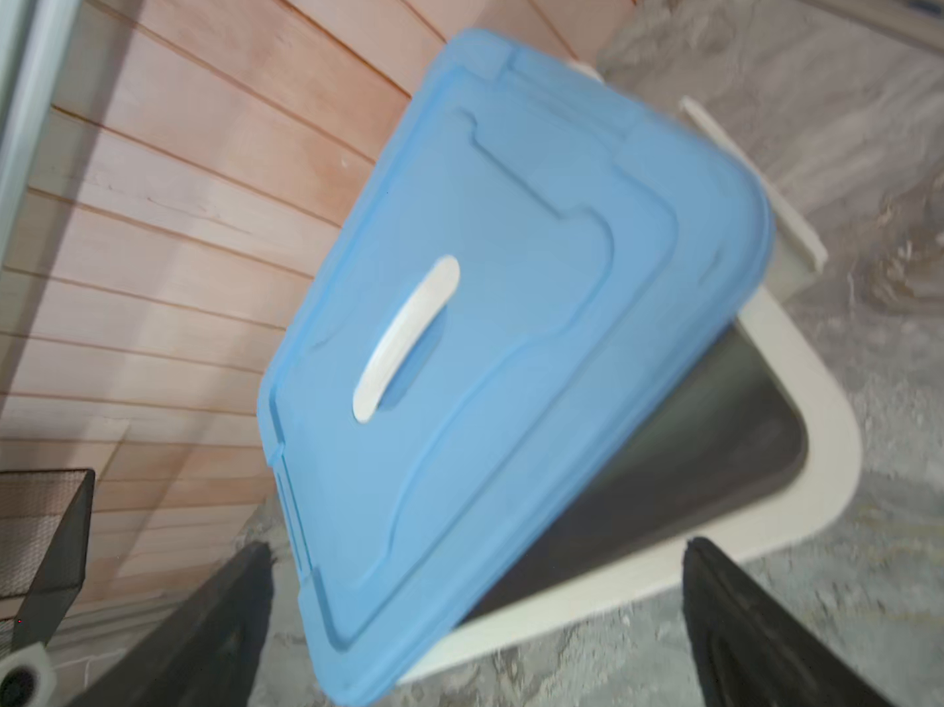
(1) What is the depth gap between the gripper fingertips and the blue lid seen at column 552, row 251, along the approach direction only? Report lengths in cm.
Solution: About 14 cm.
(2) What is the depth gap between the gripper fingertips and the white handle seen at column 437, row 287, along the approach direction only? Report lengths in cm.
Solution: About 17 cm.
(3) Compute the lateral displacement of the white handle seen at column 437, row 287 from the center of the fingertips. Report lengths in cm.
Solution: Roughly 2 cm left.
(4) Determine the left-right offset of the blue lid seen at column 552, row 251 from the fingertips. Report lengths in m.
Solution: Roughly 0.04 m right for the blue lid seen at column 552, row 251.
